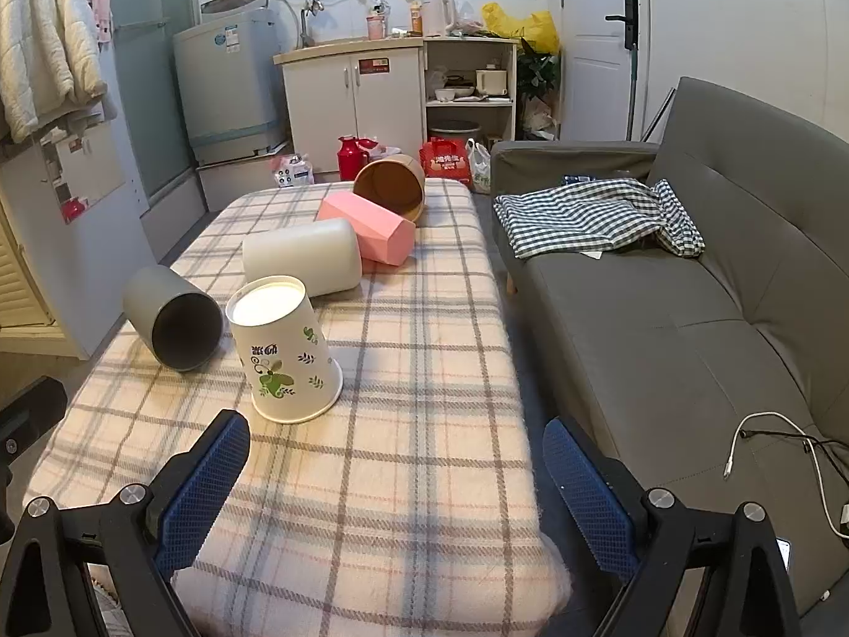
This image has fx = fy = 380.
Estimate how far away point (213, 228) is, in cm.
52.9
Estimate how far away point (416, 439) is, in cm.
23.8
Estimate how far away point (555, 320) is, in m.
0.653
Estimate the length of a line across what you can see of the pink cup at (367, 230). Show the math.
Real span ≈ 11.2 cm
Edge pixels: (320, 206), (411, 252)
Span in pixels = √((411 - 320)² + (252 - 206)²) = 102 px
